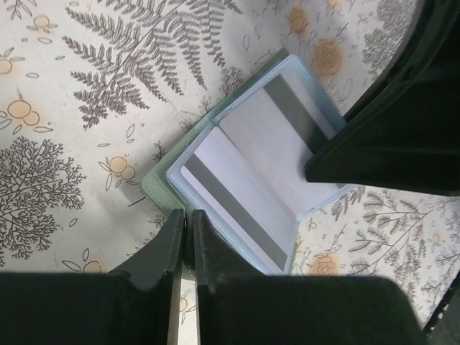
Prompt: In this image, how far are the gripper's fingertips from the green cover seen at [159, 193]?
Response: about 2.0 centimeters

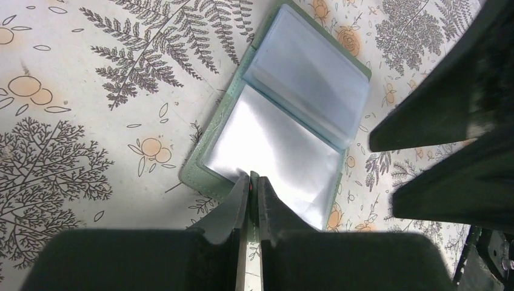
Prompt: In this image, how far are the gripper's fingertips from the green cover seen at [206, 181]?
Response: about 2.7 centimeters

